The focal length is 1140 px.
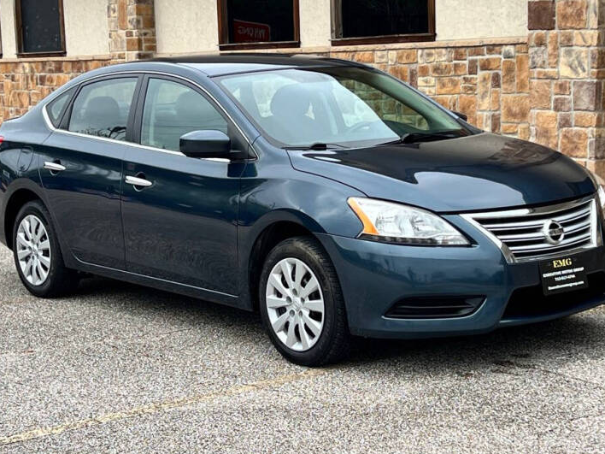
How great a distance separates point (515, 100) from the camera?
1294cm

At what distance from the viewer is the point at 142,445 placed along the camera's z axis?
487cm

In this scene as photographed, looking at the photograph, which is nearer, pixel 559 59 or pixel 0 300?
pixel 0 300

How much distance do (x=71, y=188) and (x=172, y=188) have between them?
1.12m

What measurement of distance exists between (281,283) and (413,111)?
1.74 m

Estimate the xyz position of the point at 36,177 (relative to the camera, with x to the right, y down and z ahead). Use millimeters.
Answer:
(-1846, -344, 7921)

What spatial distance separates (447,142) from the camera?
6.63 metres

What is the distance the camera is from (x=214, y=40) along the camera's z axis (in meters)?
17.4

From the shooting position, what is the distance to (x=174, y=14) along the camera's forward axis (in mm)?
18096

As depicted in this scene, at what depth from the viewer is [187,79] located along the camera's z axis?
700 cm

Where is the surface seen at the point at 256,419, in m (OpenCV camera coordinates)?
(-0.21, 0.87, 5.19)

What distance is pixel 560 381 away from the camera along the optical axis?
5.62m

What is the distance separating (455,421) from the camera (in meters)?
5.06

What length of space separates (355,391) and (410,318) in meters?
0.46

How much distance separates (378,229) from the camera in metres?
5.68

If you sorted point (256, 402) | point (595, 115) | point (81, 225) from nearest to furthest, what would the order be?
point (256, 402), point (81, 225), point (595, 115)

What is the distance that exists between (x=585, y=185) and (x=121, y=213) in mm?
2830

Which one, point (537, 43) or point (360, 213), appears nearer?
point (360, 213)

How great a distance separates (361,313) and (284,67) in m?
2.06

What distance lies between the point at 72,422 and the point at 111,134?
105 inches

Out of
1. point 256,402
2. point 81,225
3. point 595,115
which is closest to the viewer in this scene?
point 256,402

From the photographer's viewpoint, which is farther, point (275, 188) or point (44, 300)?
point (44, 300)

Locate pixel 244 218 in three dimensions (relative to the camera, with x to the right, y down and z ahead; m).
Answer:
(-0.32, -0.05, 6.29)
